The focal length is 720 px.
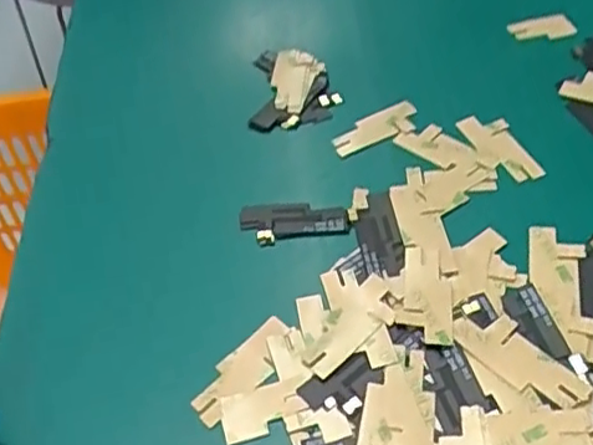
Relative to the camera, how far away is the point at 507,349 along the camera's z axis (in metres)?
0.22

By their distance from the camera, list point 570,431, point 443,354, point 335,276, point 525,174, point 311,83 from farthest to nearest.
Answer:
point 311,83, point 525,174, point 335,276, point 443,354, point 570,431

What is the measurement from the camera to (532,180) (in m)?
0.27

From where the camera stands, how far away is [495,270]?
24.6 cm

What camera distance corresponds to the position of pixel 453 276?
24.6 cm

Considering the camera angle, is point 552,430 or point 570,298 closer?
point 552,430

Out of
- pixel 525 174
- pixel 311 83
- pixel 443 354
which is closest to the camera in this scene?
pixel 443 354

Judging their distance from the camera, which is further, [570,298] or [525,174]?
[525,174]

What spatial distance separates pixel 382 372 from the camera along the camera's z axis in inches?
8.81

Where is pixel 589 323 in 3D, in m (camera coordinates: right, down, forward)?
(0.093, 0.032, 0.228)

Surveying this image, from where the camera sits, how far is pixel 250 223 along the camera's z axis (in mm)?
276

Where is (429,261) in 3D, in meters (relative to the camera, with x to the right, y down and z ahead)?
(0.046, 0.014, 0.250)

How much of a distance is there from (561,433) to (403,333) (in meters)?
0.05

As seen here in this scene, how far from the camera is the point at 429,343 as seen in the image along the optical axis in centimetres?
22.7

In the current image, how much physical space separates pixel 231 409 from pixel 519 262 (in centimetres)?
11.0

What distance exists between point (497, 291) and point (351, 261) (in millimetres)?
51

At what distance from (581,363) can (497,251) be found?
0.161ft

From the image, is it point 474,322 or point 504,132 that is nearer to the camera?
point 474,322

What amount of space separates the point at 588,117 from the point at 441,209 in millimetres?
79

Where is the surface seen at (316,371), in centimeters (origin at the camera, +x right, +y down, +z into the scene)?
(0.6, 4.7, 22.5)

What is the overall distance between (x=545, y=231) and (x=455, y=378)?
69 millimetres

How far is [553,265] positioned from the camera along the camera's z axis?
245 mm

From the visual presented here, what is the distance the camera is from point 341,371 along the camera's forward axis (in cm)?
22.3
